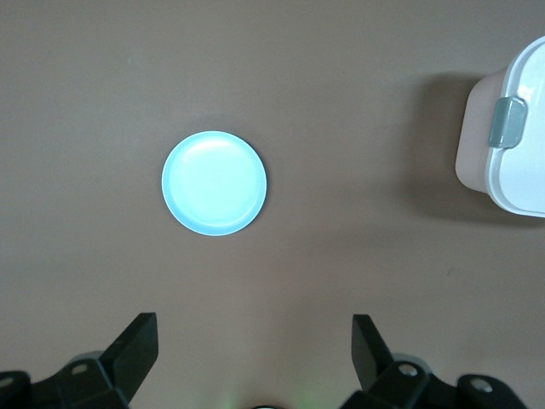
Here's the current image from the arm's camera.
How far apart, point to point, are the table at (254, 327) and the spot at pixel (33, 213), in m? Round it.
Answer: 0.47 meters
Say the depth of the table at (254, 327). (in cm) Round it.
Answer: 65 centimeters
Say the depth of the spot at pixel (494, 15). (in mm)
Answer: 549 millimeters
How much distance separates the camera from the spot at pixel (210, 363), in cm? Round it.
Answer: 66 centimeters
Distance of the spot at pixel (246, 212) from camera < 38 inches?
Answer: Yes
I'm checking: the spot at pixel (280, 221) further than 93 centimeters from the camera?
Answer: No
